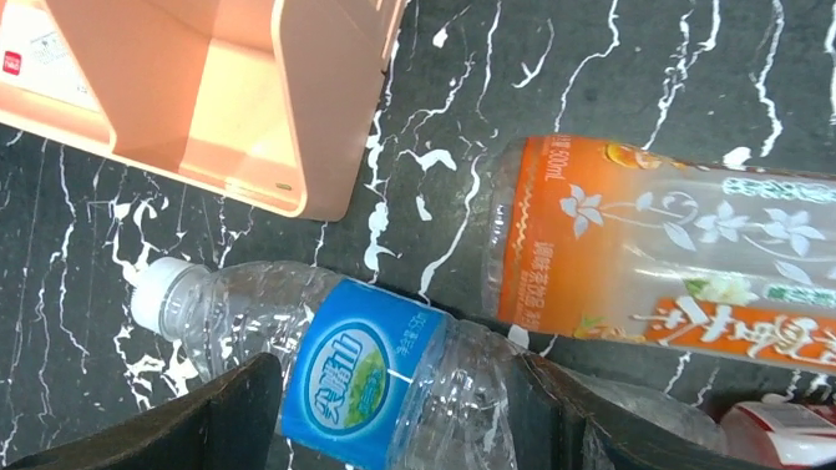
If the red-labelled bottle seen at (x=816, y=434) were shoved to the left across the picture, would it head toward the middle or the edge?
the middle
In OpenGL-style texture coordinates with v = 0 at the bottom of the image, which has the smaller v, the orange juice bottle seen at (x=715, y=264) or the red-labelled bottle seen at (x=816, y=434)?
the red-labelled bottle
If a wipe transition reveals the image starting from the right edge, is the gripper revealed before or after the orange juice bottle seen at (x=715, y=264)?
after
